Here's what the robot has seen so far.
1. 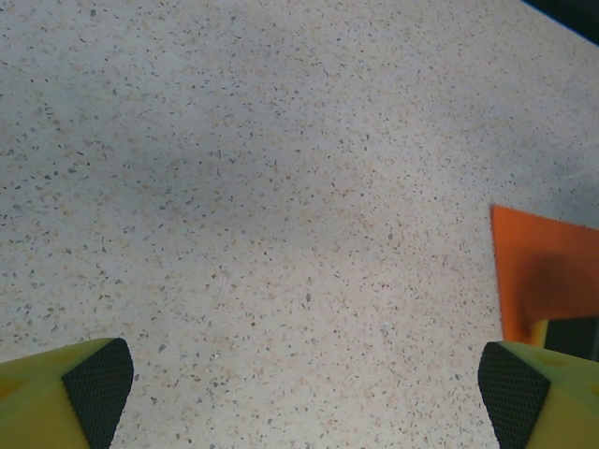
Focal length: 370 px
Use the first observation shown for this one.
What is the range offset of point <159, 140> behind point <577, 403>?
6.7 inches
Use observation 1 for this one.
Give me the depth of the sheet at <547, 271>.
13.7 inches
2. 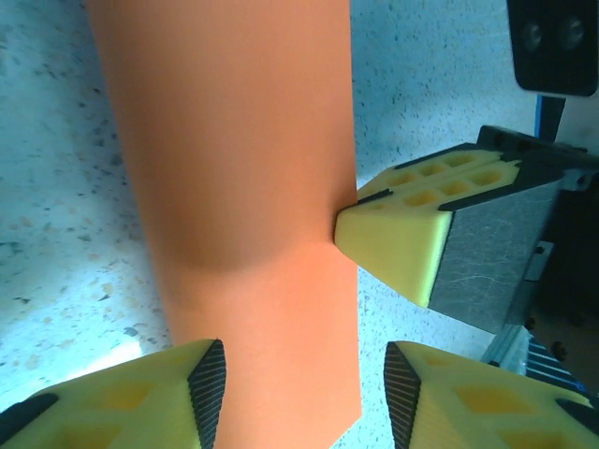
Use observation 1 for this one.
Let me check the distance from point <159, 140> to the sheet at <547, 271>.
14.2 inches
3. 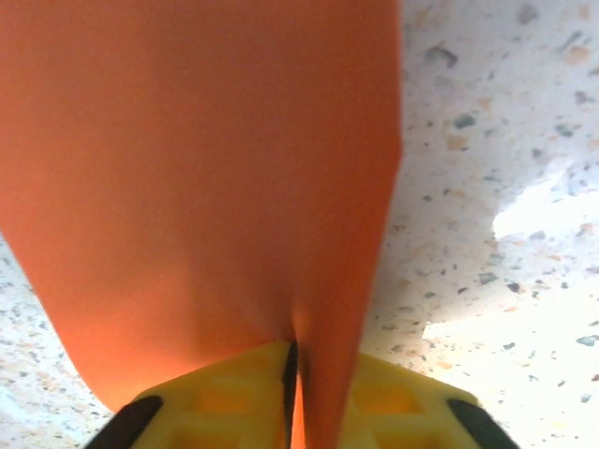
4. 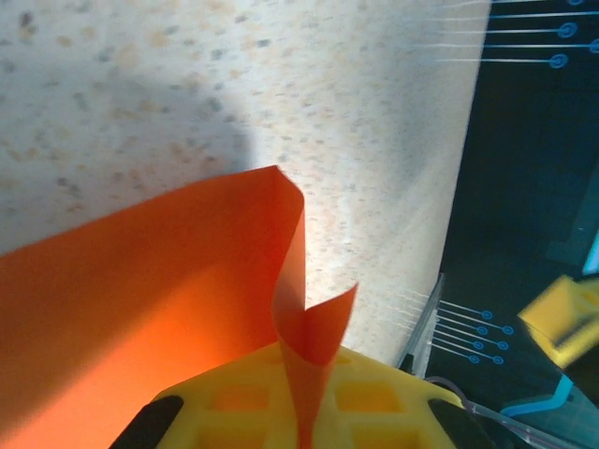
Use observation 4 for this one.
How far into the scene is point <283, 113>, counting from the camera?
5.0 inches
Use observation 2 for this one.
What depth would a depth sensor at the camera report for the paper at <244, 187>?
4.2 inches
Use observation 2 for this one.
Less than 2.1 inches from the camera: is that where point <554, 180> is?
nope
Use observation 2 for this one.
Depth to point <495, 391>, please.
2.6 inches
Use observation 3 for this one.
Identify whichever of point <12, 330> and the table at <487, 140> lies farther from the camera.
point <12, 330>
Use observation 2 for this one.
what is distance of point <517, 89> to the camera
16.7 inches
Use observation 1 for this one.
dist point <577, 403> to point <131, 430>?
7.9 inches
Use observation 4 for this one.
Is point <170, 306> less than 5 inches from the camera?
yep
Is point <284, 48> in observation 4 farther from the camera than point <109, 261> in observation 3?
yep
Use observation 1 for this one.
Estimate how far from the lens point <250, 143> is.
10.1 inches
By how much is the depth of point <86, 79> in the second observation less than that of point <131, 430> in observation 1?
3.2 inches
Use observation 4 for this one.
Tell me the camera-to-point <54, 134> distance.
2.6 inches
